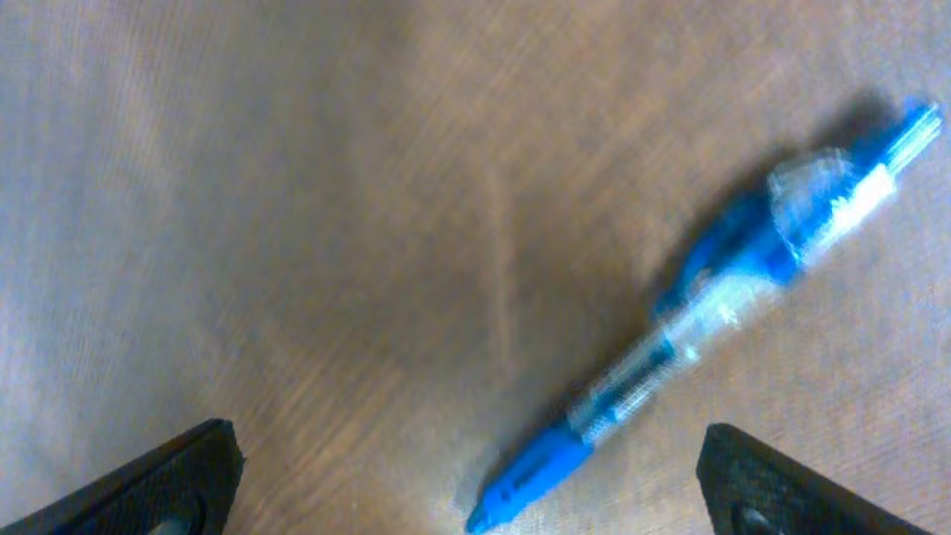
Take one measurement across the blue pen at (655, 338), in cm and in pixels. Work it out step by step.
Real size: about 12.8 cm
Endpoints: (483, 493), (918, 104)
Size in pixels = sqrt((918 - 483)^2 + (493 - 104)^2) = 584 px
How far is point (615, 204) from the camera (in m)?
0.10
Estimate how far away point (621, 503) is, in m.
0.13
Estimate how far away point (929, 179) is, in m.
0.08
